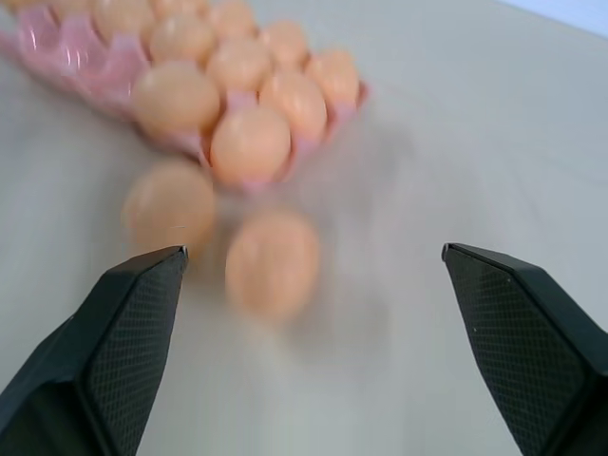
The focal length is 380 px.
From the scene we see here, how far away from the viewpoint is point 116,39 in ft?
0.744

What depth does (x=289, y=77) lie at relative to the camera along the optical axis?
0.679ft

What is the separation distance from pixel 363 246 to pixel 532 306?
126 mm

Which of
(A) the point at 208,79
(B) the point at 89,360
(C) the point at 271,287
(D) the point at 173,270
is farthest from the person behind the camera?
(A) the point at 208,79

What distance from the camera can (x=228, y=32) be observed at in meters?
0.249

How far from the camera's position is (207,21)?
24.3cm

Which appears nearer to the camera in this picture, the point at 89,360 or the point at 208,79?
the point at 89,360

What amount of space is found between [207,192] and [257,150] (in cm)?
3.2

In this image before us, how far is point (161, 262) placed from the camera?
0.278 feet

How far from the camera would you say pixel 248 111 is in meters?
0.186

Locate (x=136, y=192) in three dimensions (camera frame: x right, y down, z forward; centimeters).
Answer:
(-6.9, -1.5, 15.7)

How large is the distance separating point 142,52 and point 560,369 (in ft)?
0.820

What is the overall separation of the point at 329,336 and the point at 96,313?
108mm

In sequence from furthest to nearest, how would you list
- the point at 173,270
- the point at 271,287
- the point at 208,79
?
the point at 208,79 > the point at 271,287 > the point at 173,270

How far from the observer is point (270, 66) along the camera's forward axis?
0.737 ft

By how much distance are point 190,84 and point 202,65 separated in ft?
0.140

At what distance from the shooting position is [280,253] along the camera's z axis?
6.03 inches

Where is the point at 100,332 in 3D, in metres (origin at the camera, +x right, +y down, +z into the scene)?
(-0.032, 0.017, 0.060)

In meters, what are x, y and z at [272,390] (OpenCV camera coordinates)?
(-0.010, 0.061, 0.140)

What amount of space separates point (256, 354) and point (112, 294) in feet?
0.295

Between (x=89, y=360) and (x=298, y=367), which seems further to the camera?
(x=298, y=367)

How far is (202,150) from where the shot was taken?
0.196 metres
